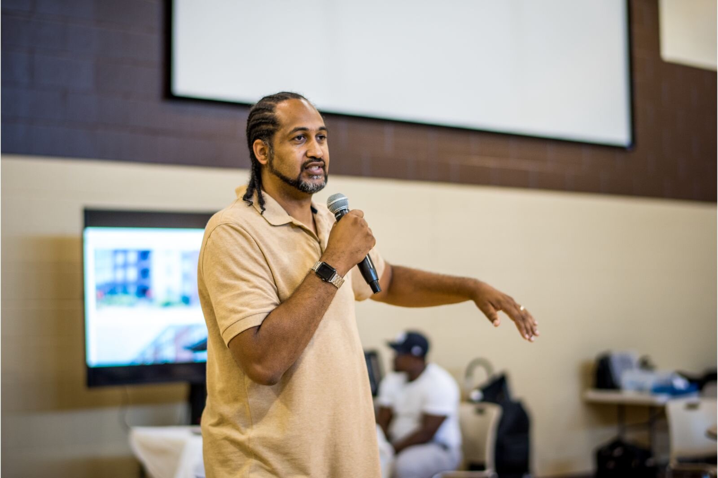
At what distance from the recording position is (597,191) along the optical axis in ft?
19.6

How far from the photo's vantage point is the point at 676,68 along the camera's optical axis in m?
6.45

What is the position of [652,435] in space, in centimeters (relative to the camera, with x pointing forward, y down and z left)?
(568, 156, -232)

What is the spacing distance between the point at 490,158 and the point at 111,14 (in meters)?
2.84

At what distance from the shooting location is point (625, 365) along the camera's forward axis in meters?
5.54

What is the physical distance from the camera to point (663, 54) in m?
6.35

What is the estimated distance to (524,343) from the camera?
5.42m

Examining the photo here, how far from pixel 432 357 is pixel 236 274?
12.2 ft

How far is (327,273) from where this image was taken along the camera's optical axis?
1.48 metres

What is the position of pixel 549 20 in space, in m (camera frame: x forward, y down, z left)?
(5.74, -1.75, -1.52)

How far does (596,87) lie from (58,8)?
4.13 meters

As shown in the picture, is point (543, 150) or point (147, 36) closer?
point (147, 36)

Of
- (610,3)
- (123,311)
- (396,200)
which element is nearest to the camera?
(123,311)

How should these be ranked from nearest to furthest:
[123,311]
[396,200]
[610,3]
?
1. [123,311]
2. [396,200]
3. [610,3]

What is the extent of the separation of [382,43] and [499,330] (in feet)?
7.39

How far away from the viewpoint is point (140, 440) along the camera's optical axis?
3.51 m

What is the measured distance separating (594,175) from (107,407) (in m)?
4.15

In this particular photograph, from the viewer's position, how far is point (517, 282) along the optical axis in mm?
5449

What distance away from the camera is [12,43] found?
153 inches

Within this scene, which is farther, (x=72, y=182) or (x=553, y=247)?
(x=553, y=247)

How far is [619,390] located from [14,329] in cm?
419

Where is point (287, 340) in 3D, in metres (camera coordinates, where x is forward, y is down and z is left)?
(1.41, 0.20, 0.14)

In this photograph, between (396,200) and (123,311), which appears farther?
(396,200)
